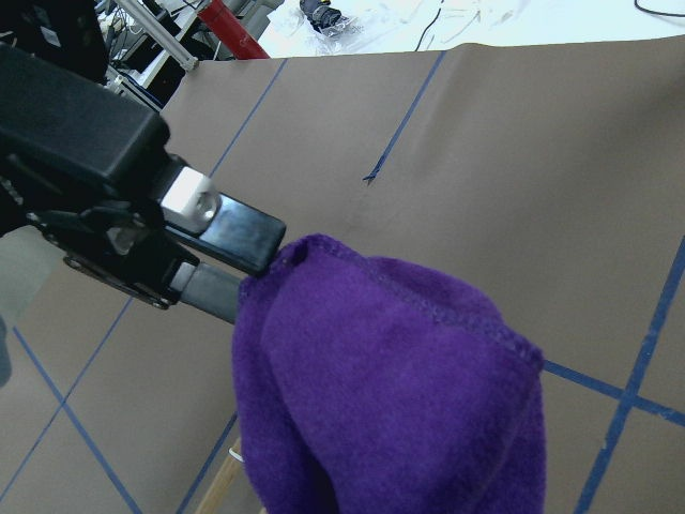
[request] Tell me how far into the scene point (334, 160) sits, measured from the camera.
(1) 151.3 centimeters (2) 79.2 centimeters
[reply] 2
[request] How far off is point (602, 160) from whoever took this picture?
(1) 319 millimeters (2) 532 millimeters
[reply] 2
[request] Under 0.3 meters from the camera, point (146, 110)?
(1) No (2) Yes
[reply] 2
